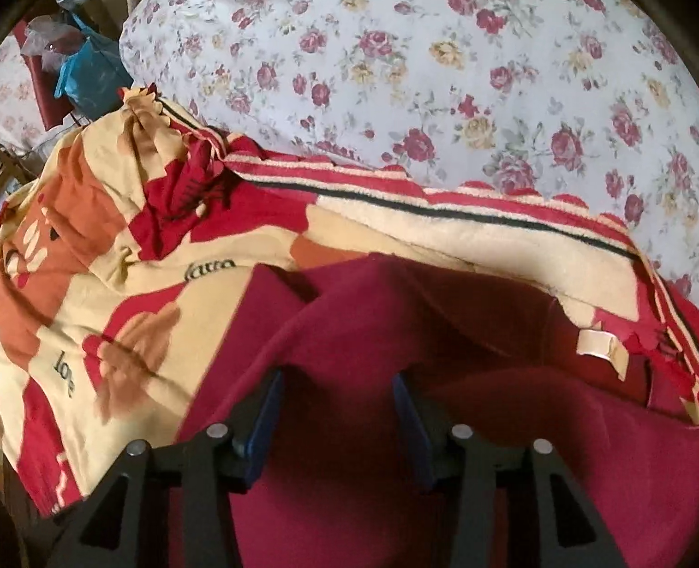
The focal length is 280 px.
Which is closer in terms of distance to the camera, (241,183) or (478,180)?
(478,180)

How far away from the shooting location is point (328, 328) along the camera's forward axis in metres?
0.13

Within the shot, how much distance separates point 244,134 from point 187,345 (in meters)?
0.22

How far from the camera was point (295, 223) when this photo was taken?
0.714 feet

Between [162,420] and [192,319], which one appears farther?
[192,319]

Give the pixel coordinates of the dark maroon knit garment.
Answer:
[372,321]

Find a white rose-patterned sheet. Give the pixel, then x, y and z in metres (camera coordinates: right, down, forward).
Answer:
(441, 81), at (0.067, -0.145, 0.156)

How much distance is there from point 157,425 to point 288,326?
0.363 feet

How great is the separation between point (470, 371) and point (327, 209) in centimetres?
15.7

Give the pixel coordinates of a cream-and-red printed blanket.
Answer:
(118, 284)

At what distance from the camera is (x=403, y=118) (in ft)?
0.60

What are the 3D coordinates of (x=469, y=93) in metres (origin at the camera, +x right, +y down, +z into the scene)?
(0.084, -0.133, 0.151)

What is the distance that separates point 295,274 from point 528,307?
0.465ft

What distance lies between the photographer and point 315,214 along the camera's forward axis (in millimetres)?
215

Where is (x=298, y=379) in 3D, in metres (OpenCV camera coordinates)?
(-0.023, 0.043, 0.121)

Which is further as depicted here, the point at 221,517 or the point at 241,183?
the point at 241,183

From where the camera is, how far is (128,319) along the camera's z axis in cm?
19.6

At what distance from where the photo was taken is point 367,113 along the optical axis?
19.5 cm

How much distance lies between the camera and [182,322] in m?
0.17

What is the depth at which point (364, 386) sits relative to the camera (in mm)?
115
